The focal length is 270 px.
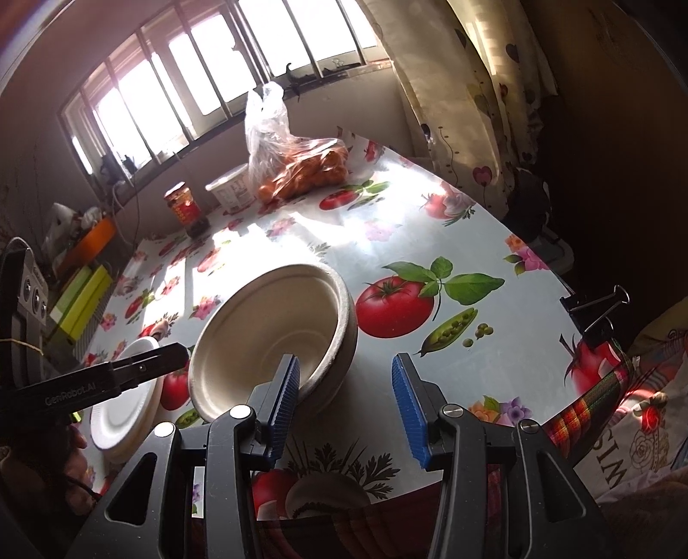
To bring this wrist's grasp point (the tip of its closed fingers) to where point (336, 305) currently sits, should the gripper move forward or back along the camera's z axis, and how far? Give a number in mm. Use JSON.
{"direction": "forward", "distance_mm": 47}

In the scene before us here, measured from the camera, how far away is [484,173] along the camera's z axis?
439mm

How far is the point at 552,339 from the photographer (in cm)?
14.3

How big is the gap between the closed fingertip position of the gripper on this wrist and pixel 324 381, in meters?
0.01

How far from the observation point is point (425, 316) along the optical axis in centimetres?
20.2

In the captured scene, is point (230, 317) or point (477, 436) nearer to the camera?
point (477, 436)

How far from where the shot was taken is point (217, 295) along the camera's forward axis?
337 millimetres

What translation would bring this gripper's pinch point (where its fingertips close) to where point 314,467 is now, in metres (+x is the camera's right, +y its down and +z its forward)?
(-0.020, 0.079, 0.016)

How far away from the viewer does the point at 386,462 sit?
0.14 metres

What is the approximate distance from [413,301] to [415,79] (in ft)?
1.59

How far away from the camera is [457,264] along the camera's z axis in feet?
0.75

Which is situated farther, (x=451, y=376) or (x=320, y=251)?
(x=320, y=251)

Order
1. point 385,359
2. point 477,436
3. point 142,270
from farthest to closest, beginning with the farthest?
point 142,270 > point 385,359 > point 477,436

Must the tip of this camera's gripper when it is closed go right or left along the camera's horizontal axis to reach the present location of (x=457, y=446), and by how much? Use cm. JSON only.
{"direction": "right", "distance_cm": 3.0}

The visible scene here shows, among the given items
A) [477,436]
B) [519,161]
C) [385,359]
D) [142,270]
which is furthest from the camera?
[519,161]

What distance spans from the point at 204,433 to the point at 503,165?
0.64 m

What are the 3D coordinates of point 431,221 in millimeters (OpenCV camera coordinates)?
(101, -82, 287)

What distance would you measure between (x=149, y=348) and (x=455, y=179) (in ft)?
2.02

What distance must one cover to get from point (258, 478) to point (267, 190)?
0.50 metres

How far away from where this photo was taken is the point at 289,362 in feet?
0.36

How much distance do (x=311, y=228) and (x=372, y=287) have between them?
0.556 feet

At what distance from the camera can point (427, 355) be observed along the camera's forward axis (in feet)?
0.58

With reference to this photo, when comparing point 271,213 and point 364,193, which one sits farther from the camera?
point 271,213

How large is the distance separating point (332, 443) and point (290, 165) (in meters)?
0.48

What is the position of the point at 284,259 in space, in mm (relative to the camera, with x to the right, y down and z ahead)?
(-76, -42, 337)

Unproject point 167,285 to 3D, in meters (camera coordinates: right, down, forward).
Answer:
(-0.346, -0.013, 0.438)

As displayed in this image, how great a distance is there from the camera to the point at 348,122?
0.65m
